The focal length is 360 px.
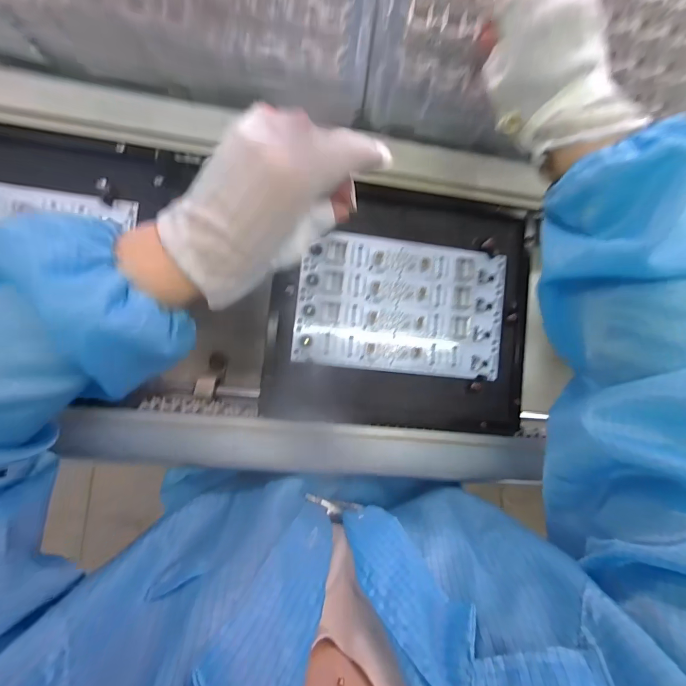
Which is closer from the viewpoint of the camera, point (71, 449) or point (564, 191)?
point (564, 191)

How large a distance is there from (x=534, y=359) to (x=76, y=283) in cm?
54.2

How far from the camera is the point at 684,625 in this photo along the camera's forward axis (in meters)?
0.166

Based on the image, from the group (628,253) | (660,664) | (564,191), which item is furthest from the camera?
(564,191)

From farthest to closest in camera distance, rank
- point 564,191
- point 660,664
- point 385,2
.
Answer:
point 385,2
point 564,191
point 660,664

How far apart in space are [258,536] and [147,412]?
163mm

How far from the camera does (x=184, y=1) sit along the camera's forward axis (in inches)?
11.37

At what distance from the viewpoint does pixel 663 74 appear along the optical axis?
1.016 ft

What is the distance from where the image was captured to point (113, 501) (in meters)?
1.081

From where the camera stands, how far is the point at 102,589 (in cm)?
21.2

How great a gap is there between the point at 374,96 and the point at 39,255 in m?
0.286

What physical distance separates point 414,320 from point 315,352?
0.105 metres

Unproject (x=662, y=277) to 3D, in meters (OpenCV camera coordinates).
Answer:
(0.202, -0.041, 0.212)

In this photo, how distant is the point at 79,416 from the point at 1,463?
105mm

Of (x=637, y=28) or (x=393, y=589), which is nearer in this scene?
(x=393, y=589)

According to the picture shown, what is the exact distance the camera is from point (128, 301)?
195mm

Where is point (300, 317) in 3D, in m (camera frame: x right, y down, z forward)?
(-0.041, -0.026, 0.349)

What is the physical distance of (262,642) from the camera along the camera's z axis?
19.4cm

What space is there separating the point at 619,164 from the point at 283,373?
0.301 m

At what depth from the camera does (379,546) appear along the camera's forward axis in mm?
247

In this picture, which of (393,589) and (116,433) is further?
(116,433)

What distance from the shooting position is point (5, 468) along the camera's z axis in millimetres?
236

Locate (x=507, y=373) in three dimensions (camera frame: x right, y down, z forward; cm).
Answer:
(17.2, 3.2, 36.2)
